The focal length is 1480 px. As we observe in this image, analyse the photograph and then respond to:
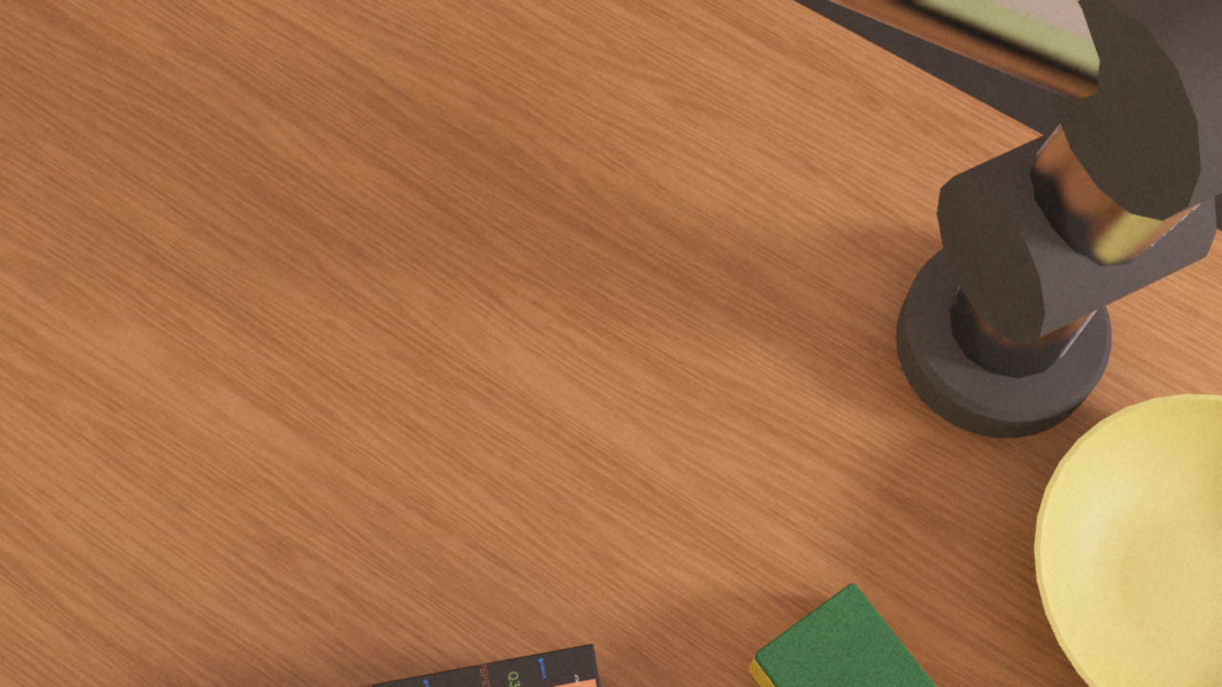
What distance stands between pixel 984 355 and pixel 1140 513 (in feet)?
0.41

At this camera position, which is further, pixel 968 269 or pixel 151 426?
pixel 151 426

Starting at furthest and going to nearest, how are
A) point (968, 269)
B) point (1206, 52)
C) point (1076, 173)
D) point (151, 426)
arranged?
point (151, 426), point (968, 269), point (1076, 173), point (1206, 52)

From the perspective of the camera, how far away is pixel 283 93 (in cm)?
90.9

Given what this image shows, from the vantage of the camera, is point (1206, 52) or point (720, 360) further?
point (720, 360)

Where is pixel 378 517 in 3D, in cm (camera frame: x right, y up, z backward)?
(-12.6, -9.5, -80.4)

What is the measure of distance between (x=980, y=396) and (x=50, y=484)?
50.9 centimetres

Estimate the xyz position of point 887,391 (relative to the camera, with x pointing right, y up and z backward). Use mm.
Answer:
(156, -27, -834)

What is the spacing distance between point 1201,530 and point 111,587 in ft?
1.93

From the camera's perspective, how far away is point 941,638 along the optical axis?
77.9 centimetres

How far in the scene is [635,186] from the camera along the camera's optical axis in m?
0.89

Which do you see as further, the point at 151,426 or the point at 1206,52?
the point at 151,426

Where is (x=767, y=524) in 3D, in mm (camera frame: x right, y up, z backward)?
(85, -98, -803)

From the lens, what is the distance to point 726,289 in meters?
0.86

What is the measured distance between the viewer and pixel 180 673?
0.77 m

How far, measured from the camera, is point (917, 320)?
813mm

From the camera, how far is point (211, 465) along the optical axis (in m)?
0.81

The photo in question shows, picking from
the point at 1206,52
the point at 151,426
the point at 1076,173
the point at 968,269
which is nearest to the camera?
the point at 1206,52

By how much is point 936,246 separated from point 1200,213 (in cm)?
21.1

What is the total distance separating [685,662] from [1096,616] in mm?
217

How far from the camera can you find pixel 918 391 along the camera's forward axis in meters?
0.82

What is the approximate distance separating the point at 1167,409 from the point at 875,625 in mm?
200

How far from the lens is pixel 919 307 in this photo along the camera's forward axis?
816 millimetres
